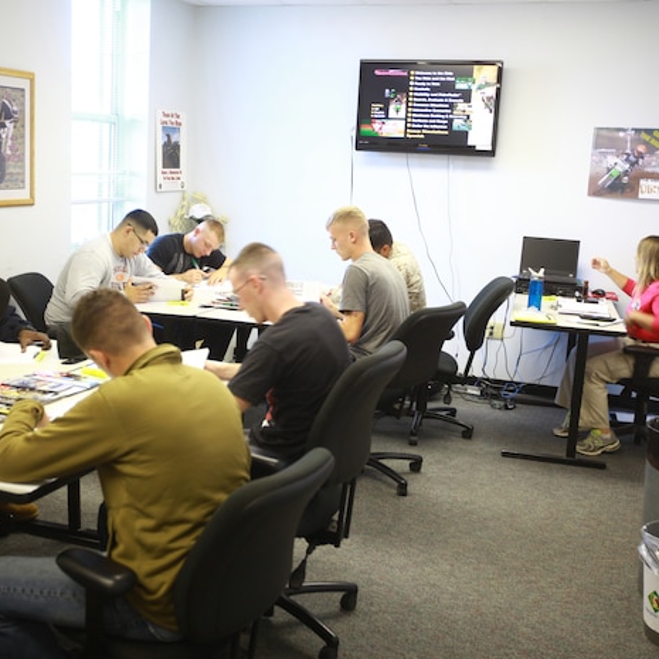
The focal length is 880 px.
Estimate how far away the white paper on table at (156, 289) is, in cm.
485.5
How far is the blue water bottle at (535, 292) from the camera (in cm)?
511.7
